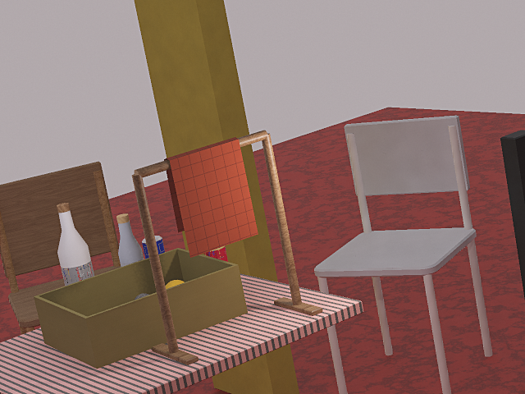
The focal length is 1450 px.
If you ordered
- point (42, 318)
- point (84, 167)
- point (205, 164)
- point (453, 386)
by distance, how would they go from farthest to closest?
point (84, 167) > point (453, 386) > point (42, 318) > point (205, 164)

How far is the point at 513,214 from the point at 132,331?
1.77m

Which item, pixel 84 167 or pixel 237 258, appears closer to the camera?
pixel 237 258

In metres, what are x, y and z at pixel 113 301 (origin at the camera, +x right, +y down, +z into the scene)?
(-0.366, 0.257, 3.556)

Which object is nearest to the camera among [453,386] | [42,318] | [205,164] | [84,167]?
[205,164]

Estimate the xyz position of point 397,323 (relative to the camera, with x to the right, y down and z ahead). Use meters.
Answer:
(0.512, 0.481, 5.497)

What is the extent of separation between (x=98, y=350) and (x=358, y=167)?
198.3cm

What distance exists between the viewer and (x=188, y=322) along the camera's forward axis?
3.34m

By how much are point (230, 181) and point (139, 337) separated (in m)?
0.41

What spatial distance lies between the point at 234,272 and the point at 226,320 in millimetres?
113

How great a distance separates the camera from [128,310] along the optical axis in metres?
3.25

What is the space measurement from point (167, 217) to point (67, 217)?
4.37 meters

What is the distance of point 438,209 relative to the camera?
699.0cm

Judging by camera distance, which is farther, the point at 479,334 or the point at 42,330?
the point at 479,334

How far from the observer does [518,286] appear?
5.65m

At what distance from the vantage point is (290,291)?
3364 millimetres

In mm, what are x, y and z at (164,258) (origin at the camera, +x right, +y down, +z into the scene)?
(-245, 153, 3617)

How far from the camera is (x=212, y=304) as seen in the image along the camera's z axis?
11.039 ft

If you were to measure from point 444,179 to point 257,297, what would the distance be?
1532 millimetres

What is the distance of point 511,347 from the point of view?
5.03 meters

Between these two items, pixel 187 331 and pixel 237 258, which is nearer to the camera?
pixel 187 331

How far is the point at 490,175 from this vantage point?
24.455 feet

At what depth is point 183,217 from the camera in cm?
317.1
